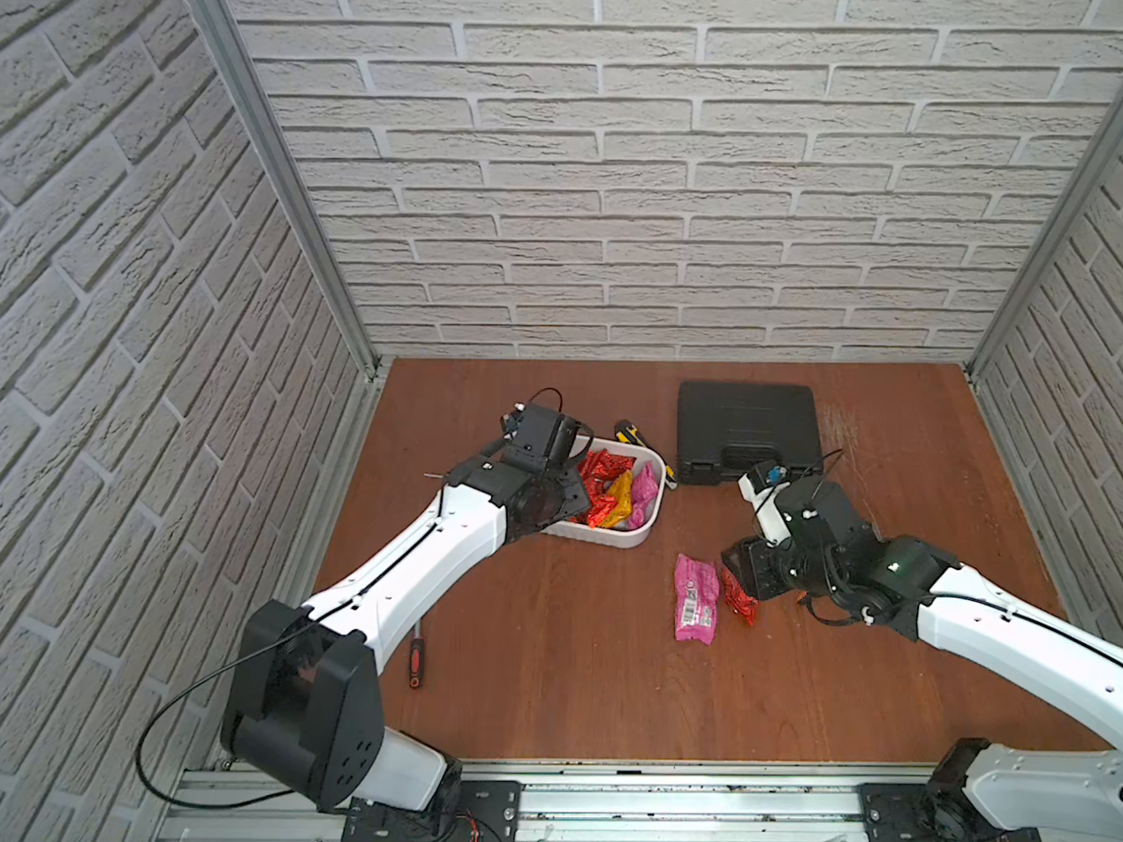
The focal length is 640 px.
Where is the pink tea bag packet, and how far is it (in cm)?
(696, 580), 91.2 cm
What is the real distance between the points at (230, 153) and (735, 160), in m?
0.70
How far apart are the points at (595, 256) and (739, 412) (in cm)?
36.3
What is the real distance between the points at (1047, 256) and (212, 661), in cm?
136.6
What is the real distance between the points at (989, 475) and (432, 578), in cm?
94.7
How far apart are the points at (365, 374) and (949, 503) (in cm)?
109.6
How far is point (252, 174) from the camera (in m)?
0.91
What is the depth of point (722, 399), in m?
1.13
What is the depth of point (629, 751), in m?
0.80
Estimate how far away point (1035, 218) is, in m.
1.03
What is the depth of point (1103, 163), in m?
0.92
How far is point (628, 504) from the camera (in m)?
0.95
